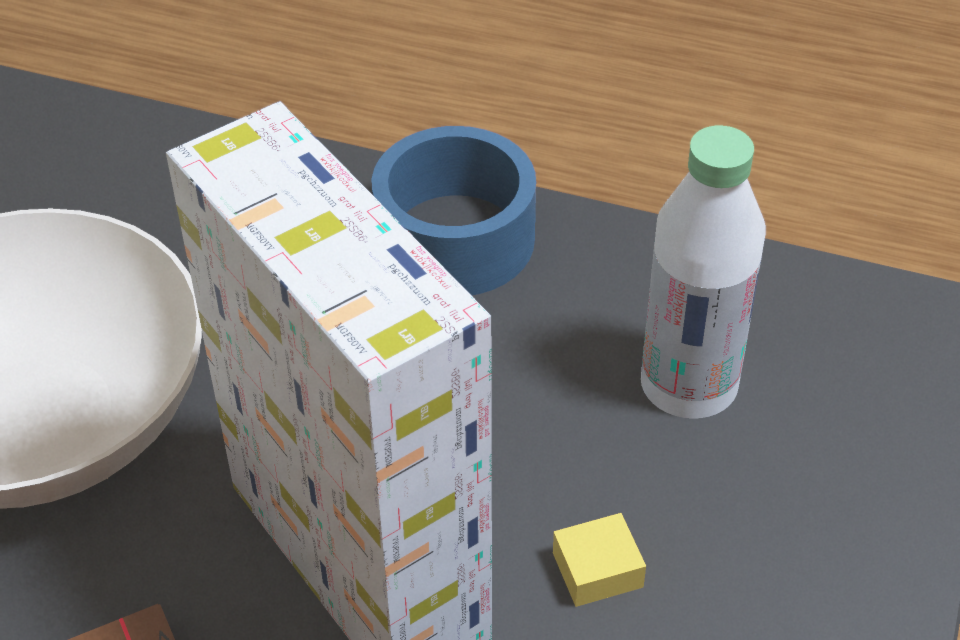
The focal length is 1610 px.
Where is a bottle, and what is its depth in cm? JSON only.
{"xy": [703, 279], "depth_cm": 79.0}
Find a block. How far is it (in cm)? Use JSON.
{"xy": [598, 559], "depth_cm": 78.7}
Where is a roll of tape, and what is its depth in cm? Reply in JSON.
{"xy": [470, 175], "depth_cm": 97.5}
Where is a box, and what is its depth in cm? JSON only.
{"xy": [342, 381], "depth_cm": 60.7}
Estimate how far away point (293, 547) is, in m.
0.789
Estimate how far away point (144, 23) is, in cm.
214.1
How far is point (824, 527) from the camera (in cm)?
82.2
